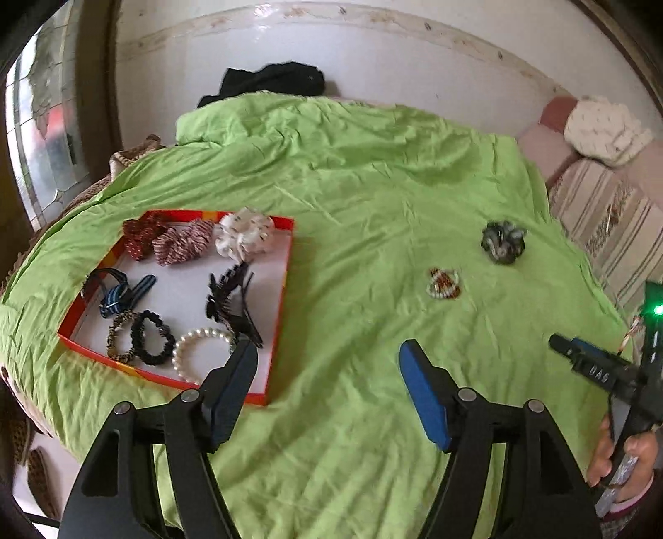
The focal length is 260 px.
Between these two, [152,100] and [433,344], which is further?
[152,100]

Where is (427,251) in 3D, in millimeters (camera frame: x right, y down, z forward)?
(161, -44, 399)

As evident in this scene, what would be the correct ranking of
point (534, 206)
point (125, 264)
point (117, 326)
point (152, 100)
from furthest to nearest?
point (152, 100)
point (534, 206)
point (125, 264)
point (117, 326)

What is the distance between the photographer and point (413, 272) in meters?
0.354

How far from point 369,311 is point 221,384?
234 mm

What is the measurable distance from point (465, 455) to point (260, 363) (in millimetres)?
212

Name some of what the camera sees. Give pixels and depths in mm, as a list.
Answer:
- red tray (267, 297): 288 mm

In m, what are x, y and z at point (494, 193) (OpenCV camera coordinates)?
(0.416, -0.211, 0.517)

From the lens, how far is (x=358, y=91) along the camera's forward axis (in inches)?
28.51

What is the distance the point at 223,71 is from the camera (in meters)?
0.675

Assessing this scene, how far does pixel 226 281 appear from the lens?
25.0cm

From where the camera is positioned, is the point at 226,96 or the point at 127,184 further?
the point at 226,96

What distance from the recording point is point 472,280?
361mm

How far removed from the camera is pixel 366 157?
0.573 metres

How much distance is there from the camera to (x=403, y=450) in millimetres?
176

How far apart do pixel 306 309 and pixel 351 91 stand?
831mm

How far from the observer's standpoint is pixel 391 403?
20.7 cm

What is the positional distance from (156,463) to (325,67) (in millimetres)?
1048
